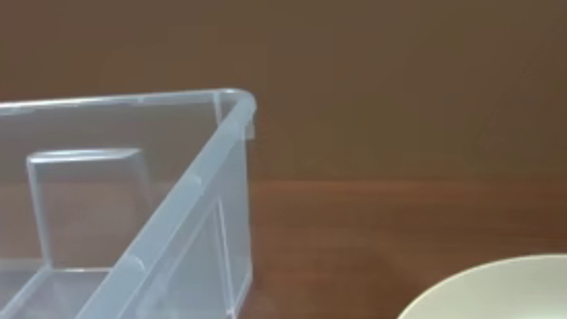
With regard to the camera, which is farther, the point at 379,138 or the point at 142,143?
the point at 379,138

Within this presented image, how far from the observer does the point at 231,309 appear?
44.4 cm

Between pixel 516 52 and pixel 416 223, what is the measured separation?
16.7 cm

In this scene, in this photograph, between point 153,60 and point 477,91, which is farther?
point 153,60

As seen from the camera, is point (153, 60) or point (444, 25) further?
point (153, 60)

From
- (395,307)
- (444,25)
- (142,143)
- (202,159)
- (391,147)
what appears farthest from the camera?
(391,147)

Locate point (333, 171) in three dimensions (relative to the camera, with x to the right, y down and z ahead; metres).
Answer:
(0.049, 0.012, 0.640)

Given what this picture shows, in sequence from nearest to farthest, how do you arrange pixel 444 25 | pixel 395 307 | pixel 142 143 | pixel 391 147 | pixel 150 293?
pixel 150 293
pixel 395 307
pixel 142 143
pixel 444 25
pixel 391 147

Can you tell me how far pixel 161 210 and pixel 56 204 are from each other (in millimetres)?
233

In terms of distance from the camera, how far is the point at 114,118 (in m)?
0.510

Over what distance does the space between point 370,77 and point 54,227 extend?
29.1cm

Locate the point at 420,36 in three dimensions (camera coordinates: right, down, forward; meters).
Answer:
(0.117, -0.104, 0.566)

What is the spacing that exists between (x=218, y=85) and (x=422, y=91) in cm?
18.8

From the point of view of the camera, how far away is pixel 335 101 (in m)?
0.610

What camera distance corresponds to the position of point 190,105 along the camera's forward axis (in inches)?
19.36

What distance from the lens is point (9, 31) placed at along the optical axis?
0.658 metres

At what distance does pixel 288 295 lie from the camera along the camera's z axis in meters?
0.470

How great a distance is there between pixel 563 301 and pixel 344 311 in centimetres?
14.1

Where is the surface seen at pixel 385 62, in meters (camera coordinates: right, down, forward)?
(0.090, -0.084, 0.583)

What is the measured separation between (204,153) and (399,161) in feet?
0.932

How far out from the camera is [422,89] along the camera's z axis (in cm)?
58.5

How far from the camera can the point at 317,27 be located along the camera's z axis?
0.584 metres

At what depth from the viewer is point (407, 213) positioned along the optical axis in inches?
22.12
